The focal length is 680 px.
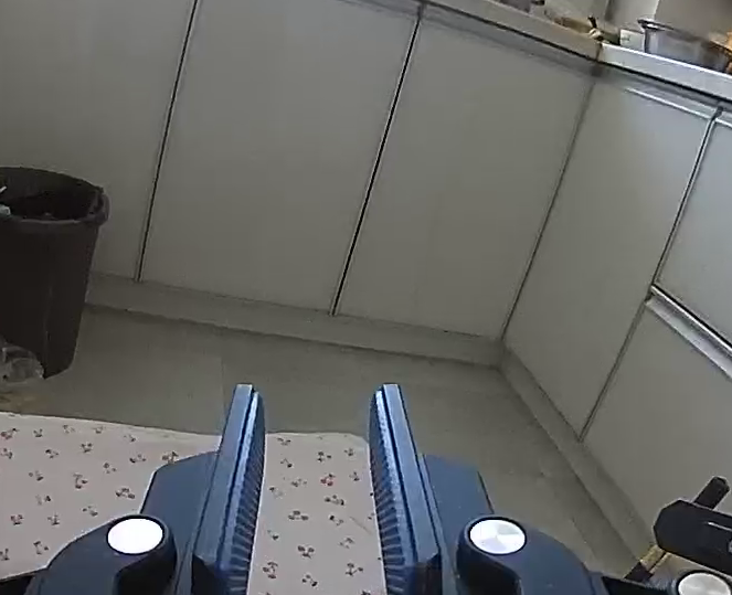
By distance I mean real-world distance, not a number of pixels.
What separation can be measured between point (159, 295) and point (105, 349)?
17.4 centimetres

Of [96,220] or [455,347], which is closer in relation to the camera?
[96,220]

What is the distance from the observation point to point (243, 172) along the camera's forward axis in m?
1.253

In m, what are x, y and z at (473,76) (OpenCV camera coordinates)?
(0.213, -0.426, 1.269)

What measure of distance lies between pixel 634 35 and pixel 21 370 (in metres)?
1.394

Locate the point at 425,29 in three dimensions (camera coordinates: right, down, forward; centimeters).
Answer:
(11.7, -50.1, 120.8)

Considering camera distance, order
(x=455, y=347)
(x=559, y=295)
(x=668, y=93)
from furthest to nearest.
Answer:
(x=455, y=347) > (x=559, y=295) > (x=668, y=93)

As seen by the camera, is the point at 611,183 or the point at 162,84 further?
the point at 611,183

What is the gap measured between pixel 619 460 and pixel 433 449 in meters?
0.345

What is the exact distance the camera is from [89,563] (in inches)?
2.81

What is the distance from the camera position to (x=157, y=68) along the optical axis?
3.702 ft

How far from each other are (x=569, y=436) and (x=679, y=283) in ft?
1.364

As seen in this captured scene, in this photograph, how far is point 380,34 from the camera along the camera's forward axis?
1.194 m

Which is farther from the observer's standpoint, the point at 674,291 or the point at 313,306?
the point at 313,306

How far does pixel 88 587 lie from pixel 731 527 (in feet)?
0.656

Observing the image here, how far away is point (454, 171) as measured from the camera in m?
1.350

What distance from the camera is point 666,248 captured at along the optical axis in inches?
42.51

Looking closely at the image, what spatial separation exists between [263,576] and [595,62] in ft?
3.941

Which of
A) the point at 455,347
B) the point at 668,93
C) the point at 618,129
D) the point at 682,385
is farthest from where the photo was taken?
the point at 455,347

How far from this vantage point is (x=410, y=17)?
1190 mm

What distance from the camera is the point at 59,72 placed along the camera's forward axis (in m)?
1.086

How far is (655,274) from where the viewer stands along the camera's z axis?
110.1cm

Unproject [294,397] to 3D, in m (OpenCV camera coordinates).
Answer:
(-0.134, 0.191, 1.276)
